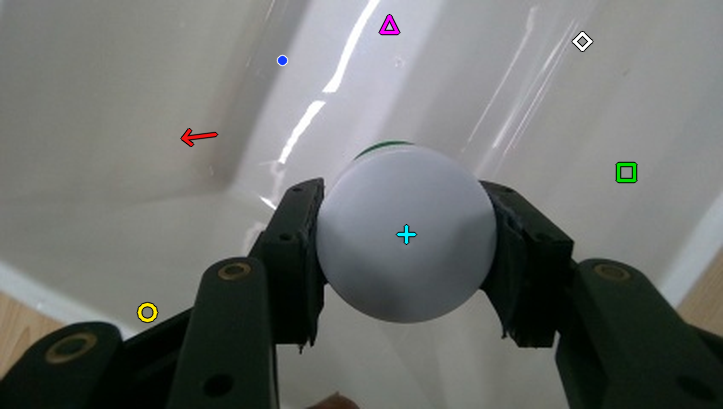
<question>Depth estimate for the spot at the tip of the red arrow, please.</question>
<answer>0.196 m</answer>
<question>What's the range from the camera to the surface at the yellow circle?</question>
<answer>0.110 m</answer>
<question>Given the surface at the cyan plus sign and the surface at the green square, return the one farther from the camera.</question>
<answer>the surface at the green square</answer>
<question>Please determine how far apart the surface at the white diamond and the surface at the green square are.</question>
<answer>0.075 m</answer>
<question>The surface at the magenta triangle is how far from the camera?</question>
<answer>0.197 m</answer>
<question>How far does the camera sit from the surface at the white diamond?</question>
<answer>0.191 m</answer>
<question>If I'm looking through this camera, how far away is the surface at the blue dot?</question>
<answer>0.204 m</answer>
